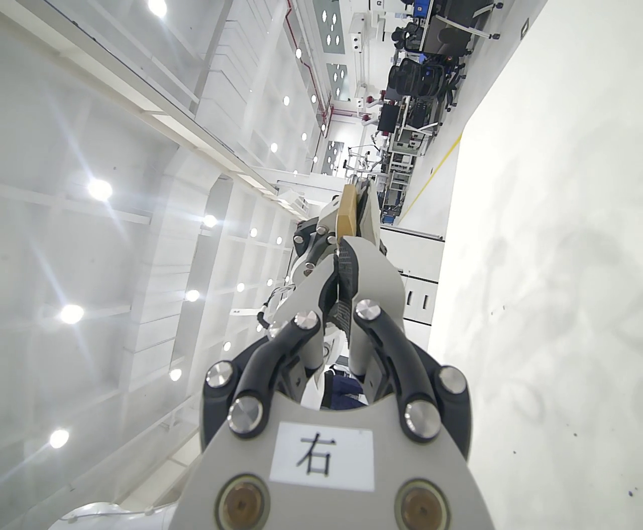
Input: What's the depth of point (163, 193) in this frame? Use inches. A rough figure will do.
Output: 125
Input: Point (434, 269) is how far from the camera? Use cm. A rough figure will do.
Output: 211
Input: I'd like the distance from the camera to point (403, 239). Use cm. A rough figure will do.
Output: 219
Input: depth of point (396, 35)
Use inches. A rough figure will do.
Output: 142
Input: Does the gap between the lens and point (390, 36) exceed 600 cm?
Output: no
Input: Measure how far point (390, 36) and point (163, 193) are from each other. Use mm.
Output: 4464
